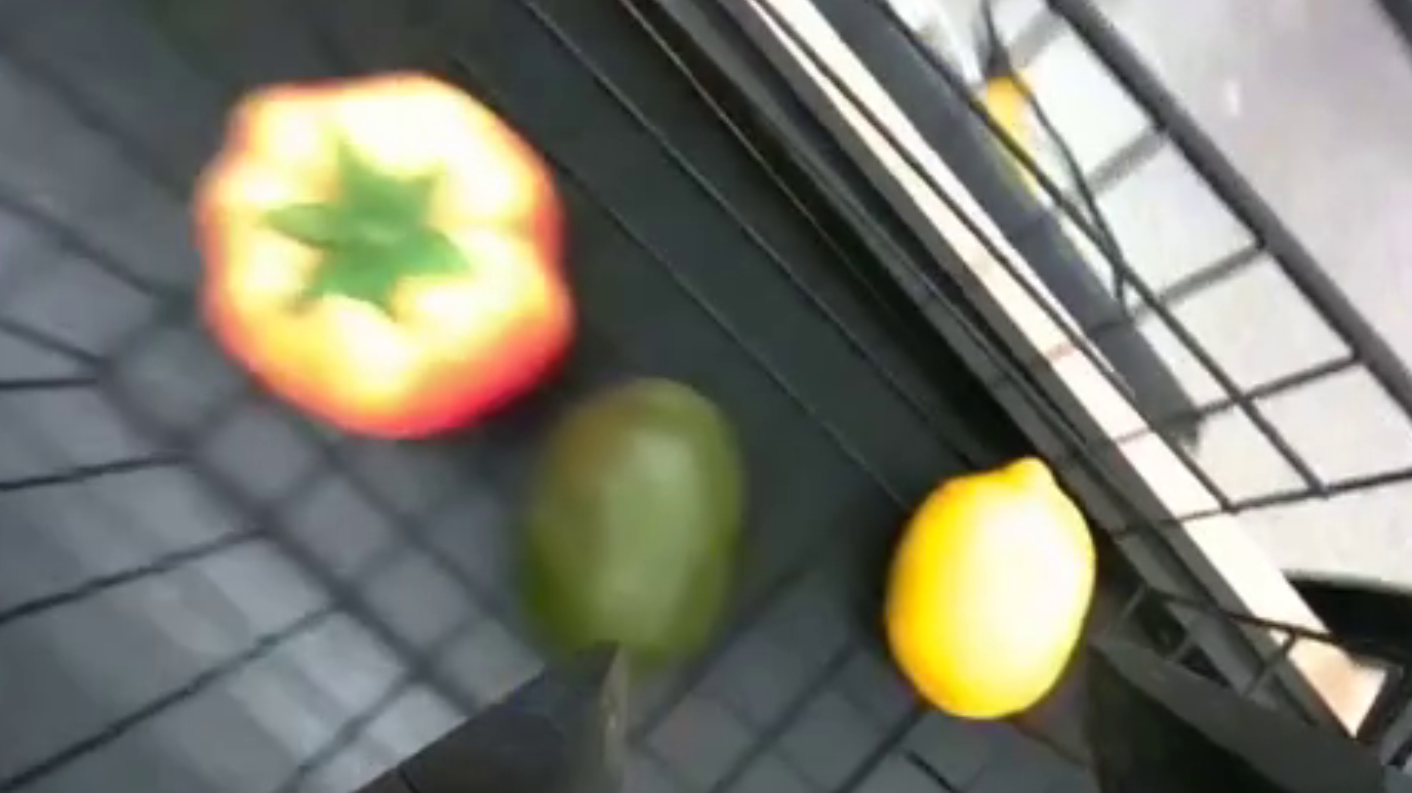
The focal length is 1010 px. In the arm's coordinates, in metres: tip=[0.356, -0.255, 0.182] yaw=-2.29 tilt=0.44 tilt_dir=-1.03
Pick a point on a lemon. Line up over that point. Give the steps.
Lemon: pixel (992, 588)
Where the gripper would land: (726, 625)
Offset right in the picture ≈ 0.065 m
Offset up in the picture ≈ 0.011 m
Picture right, in the arm's axes = (cos(yaw), sin(yaw)) = (cos(-2.29), sin(-2.29)) = (-0.659, -0.752)
Picture up, in the arm's axes = (-sin(yaw), cos(yaw)) = (0.752, -0.659)
Move = offset right × picture right + offset up × picture up = 0.065 × (-0.659, -0.752) + 0.011 × (0.752, -0.659) = (-0.035, -0.056) m
Target = tip + move = (0.356, -0.255) + (-0.035, -0.056) = (0.321, -0.311) m
Distance to move = √((-0.035)² + (-0.056)²) = 0.066 m
Lined up to begin with (within 0.02 m)? 0.066 ≥ 0.02, so no
